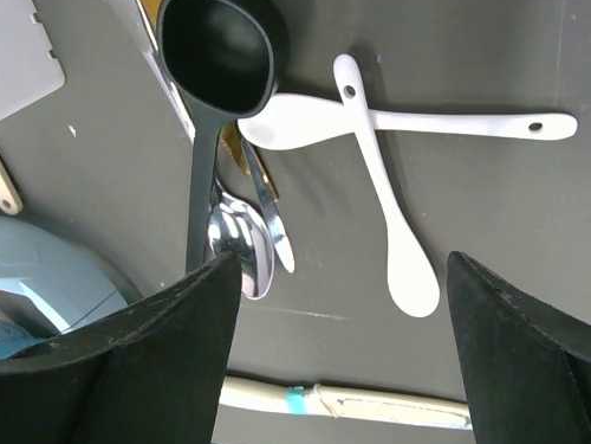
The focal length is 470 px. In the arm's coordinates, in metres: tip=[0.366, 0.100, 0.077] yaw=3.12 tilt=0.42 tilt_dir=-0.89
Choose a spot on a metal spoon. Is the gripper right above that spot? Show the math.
Metal spoon: pixel (232, 217)
Where the gripper would land: (381, 181)
Offset right in the picture ≈ -0.074 m
Offset up in the picture ≈ -0.034 m
Picture right, in the arm's axes = (cos(yaw), sin(yaw)) = (cos(3.12), sin(3.12)) = (-1.000, 0.022)
Picture up, in the arm's axes = (-sin(yaw), cos(yaw)) = (-0.022, -1.000)
Move = offset right * picture right + offset up * picture up = -0.074 * (-1.000, 0.022) + (-0.034) * (-0.022, -1.000) = (0.075, 0.032) m
Goal = tip + move = (0.366, 0.100) + (0.075, 0.032) = (0.441, 0.132) m
Distance to move = sqrt(0.075^2 + 0.032^2) = 0.082 m
Lined up (within 0.02 m)? 0.082 >= 0.02, so no
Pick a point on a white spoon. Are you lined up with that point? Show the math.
White spoon: pixel (414, 285)
Where the gripper would land: (381, 181)
Offset right in the picture ≈ 0.018 m
Offset up in the picture ≈ -0.056 m
Picture right, in the arm's axes = (cos(yaw), sin(yaw)) = (cos(3.12), sin(3.12)) = (-1.000, 0.022)
Picture up, in the arm's axes = (-sin(yaw), cos(yaw)) = (-0.022, -1.000)
Move = offset right * picture right + offset up * picture up = 0.018 * (-1.000, 0.022) + (-0.056) * (-0.022, -1.000) = (-0.017, 0.056) m
Goal = tip + move = (0.366, 0.100) + (-0.017, 0.056) = (0.349, 0.156) m
Distance to move = sqrt((-0.017)^2 + 0.056^2) = 0.059 m
Lined up (within 0.02 m)? 0.059 >= 0.02, so no
